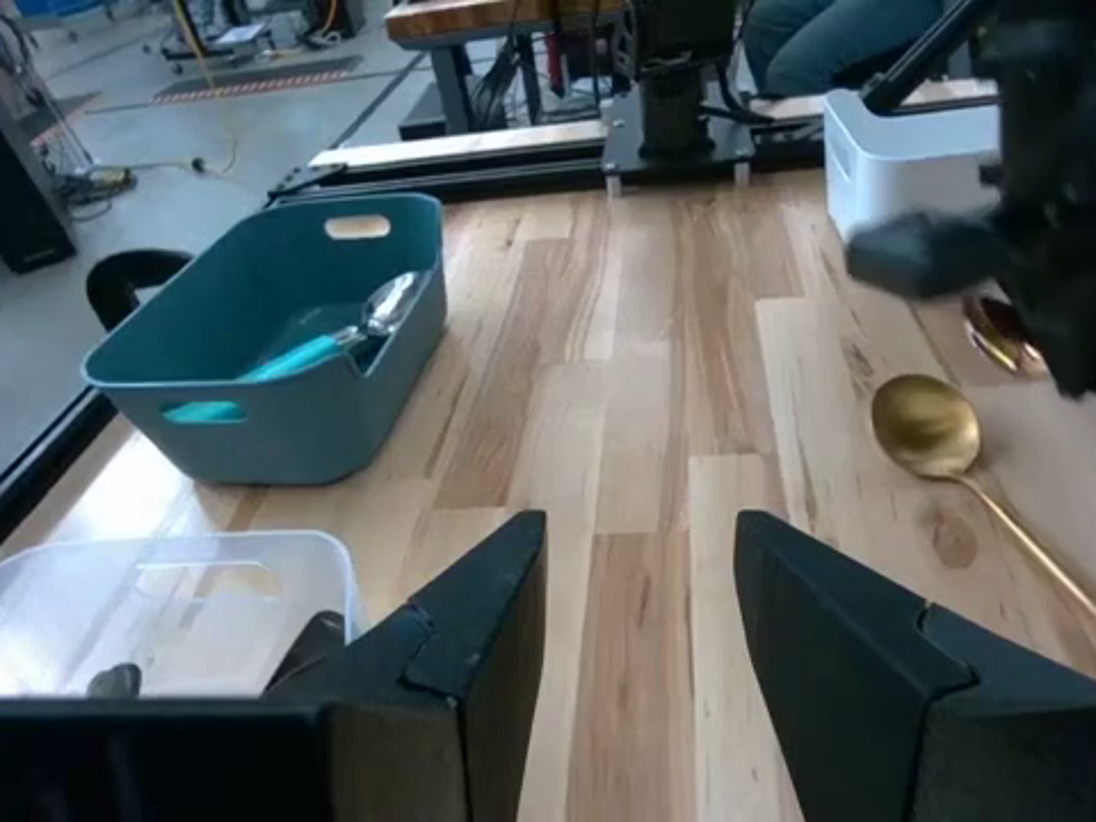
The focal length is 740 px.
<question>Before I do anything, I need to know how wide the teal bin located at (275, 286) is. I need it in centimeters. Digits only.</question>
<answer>22.0</answer>
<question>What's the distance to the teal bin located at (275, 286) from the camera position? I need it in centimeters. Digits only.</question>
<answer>51.0</answer>
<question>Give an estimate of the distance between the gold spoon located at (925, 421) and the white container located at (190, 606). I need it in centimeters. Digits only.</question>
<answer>35.5</answer>
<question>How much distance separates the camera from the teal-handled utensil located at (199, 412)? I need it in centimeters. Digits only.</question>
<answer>35.7</answer>
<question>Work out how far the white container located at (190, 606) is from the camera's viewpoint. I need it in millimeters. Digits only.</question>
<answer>339</answer>
